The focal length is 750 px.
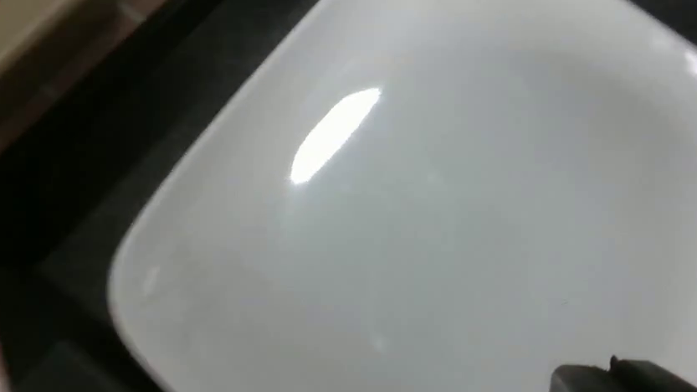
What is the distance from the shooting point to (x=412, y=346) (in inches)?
10.70

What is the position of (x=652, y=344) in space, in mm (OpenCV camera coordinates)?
(113, 55, 284)

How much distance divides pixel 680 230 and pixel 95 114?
0.229 metres

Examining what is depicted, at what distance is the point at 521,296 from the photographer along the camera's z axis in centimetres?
28.3

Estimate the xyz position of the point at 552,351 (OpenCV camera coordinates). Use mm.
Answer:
(75, 57, 278)

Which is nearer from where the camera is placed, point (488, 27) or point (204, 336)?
point (204, 336)

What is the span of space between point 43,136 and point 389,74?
134 millimetres

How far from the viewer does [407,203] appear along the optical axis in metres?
0.288

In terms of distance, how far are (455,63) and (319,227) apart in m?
0.088

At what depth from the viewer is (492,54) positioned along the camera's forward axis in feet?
1.018

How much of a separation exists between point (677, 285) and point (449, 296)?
89 mm

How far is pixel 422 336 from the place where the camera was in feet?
0.898

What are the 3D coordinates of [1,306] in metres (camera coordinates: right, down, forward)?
(-0.120, 0.038, 0.256)

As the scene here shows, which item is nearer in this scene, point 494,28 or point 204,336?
point 204,336

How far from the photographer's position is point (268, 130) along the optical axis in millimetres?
285

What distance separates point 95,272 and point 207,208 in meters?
0.046

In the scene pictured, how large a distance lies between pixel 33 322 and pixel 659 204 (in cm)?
23.8

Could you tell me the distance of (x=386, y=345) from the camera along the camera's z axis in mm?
271

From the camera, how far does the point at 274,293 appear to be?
0.888ft

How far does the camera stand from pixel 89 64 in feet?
0.961
